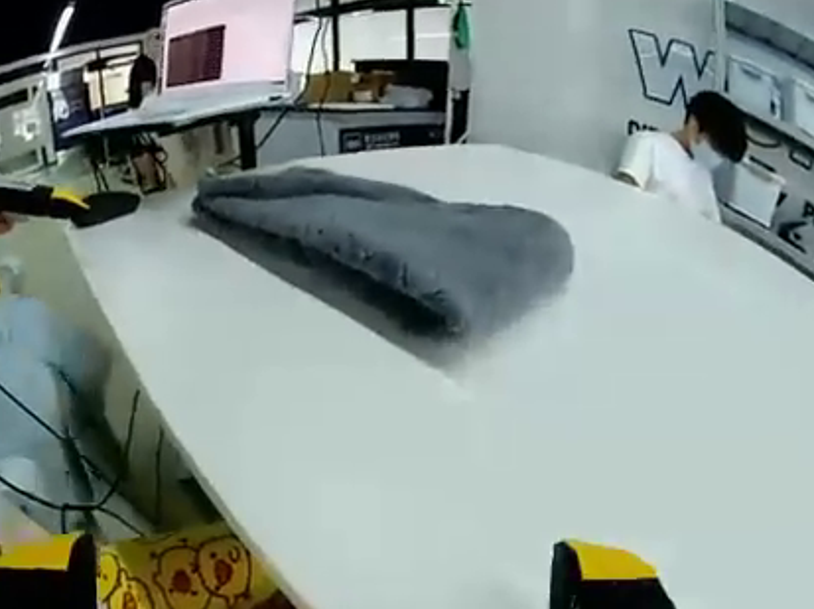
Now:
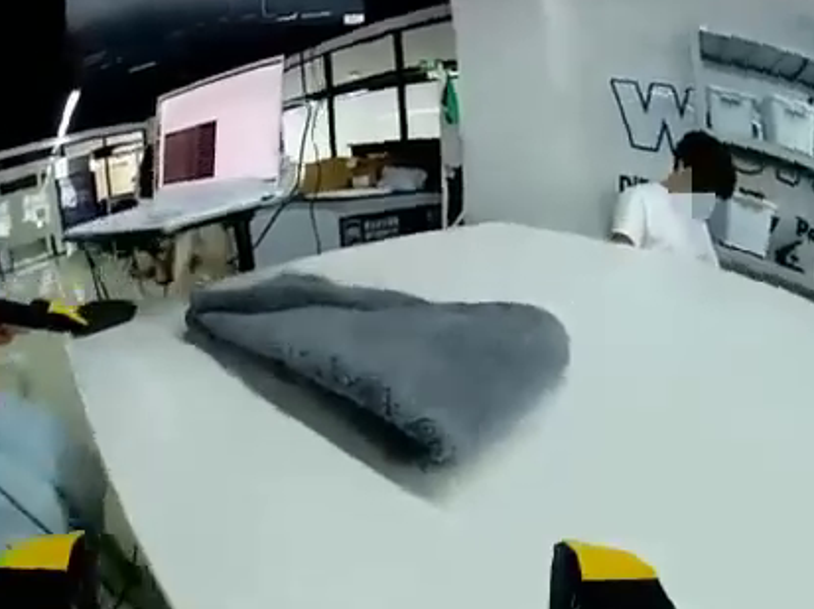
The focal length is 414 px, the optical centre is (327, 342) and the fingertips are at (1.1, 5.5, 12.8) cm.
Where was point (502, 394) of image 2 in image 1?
[511, 286]
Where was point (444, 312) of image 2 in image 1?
[452, 210]
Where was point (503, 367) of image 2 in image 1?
[511, 263]
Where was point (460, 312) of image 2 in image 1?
[467, 212]
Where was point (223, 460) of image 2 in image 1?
[238, 329]
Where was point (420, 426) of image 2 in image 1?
[436, 298]
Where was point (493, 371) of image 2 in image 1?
[502, 265]
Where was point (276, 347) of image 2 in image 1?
[292, 227]
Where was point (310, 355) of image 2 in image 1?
[327, 233]
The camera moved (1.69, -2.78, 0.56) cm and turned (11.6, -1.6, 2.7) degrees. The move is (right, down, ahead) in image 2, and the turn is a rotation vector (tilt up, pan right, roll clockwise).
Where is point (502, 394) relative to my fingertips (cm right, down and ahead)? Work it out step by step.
In image 1: (511, 286)
Lens distortion: too large to triangulate
Estimated depth ≈ 25.8 cm
Right of the camera ≈ 11.7 cm
Down from the camera ≈ 3.5 cm
From the fingertips = (right, down, depth) - fingertips = (11.7, 3.5, 25.8) - (1.1, 5.5, 12.8) = (10.6, -2.0, 13.0) cm
If I closed now, would that point be between the fingertips? no
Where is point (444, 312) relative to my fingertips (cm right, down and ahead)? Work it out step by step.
In image 1: (452, 210)
Lens distortion: too large to triangulate
Estimated depth ≈ 34.9 cm
Right of the camera ≈ 10.2 cm
Down from the camera ≈ -2.6 cm
From the fingertips = (right, down, depth) - fingertips = (10.2, -2.6, 34.9) - (1.1, 5.5, 12.8) = (9.1, -8.1, 22.1) cm
If I closed now, would that point be between the fingertips? no
